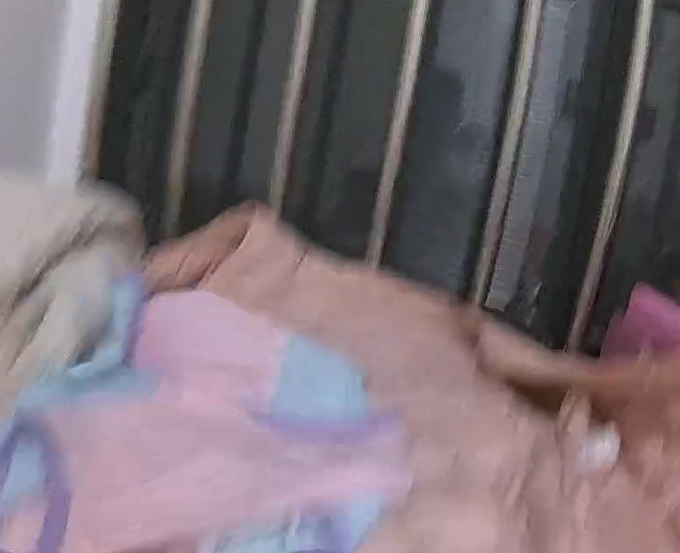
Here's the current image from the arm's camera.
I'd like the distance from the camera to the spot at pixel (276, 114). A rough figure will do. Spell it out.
eighty-four centimetres
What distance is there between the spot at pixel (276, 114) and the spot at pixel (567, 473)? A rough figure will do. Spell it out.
sixty centimetres
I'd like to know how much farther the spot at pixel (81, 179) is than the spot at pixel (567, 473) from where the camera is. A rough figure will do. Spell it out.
forty-eight centimetres
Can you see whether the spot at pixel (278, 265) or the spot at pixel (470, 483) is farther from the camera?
the spot at pixel (278, 265)
